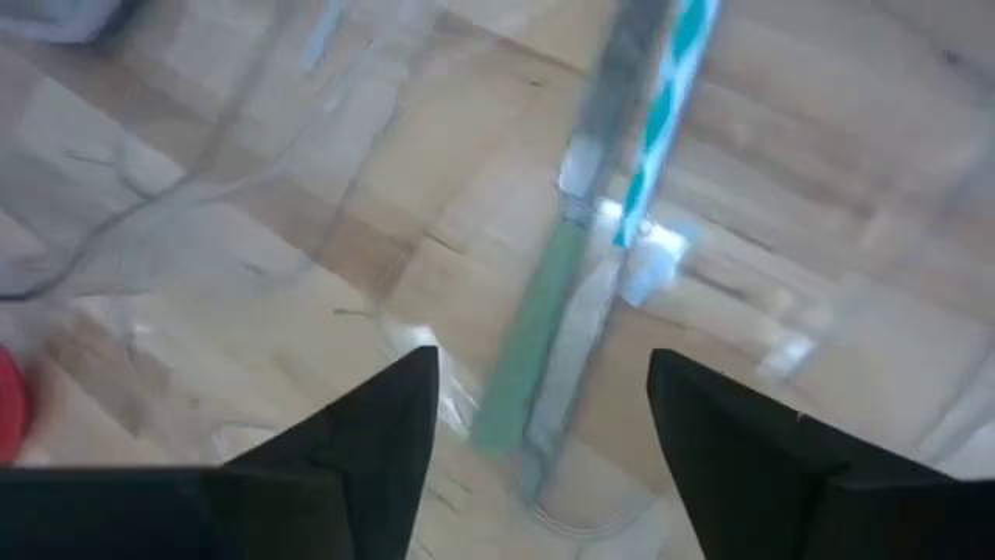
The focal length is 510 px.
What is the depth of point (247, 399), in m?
0.241
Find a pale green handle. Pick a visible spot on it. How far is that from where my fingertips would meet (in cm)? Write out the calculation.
Where the fingertips would meet: at (546, 367), depth ≈ 10.9 cm
Pale green handle: at (516, 372), depth ≈ 20.6 cm
Ahead = object depth − fingertip depth = 20.6 − 10.9 = 9.7 cm
Right of the fingertips ≈ -0.3 cm
Down from the fingertips ≈ 1.8 cm
Distance = √(ahead² + right² + down²) = √(9.7² + (-0.3)² + 1.8²) = 9.9 cm
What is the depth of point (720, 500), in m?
0.077
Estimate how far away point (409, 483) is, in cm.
8.5
